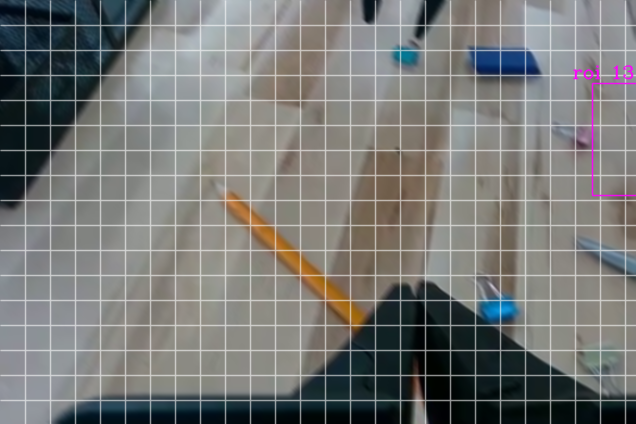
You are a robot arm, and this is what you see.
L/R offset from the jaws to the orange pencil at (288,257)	52 mm left
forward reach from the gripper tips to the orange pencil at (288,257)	96 mm
